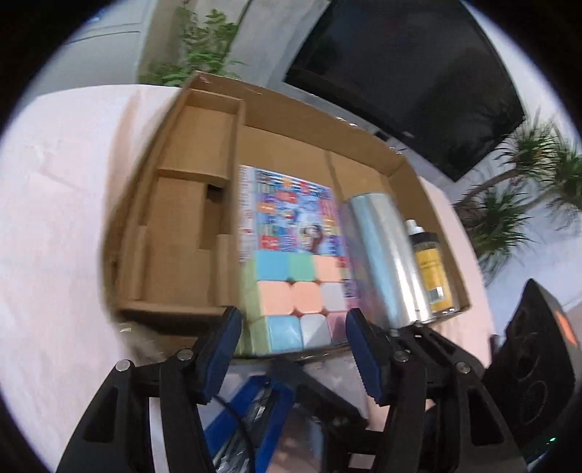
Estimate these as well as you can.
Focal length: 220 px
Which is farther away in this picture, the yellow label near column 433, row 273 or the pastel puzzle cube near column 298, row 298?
the yellow label

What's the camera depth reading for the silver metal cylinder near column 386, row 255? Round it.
about 21 centimetres

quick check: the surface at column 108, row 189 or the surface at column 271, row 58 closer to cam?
the surface at column 108, row 189

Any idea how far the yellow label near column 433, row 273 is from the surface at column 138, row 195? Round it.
about 31 centimetres

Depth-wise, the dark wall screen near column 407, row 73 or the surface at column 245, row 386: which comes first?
the surface at column 245, row 386

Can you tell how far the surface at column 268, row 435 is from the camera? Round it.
about 11 centimetres

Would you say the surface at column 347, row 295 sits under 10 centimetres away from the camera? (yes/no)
no

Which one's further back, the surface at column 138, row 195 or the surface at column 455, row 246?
the surface at column 455, row 246

